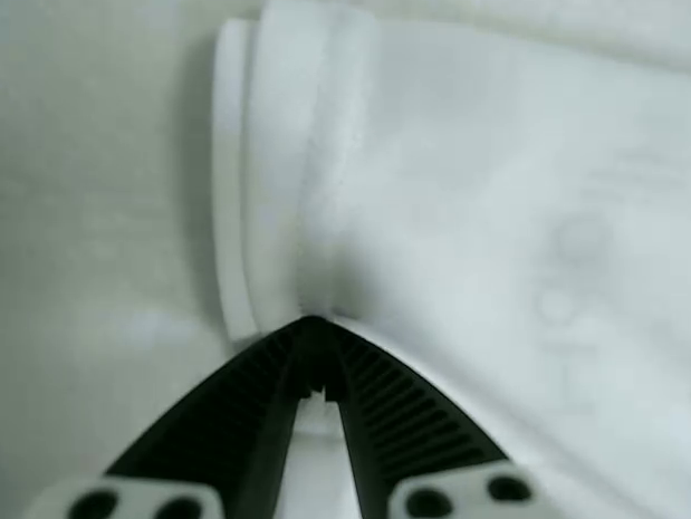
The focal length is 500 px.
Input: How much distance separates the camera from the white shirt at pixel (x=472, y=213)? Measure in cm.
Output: 15.0
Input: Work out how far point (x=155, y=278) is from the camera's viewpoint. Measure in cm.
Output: 14.0
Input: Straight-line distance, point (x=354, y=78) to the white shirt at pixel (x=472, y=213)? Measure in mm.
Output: 52
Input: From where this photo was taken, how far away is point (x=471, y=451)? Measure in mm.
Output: 95
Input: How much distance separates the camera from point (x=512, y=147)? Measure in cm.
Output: 14.8
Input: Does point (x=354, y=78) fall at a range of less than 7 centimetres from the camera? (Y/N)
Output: N.
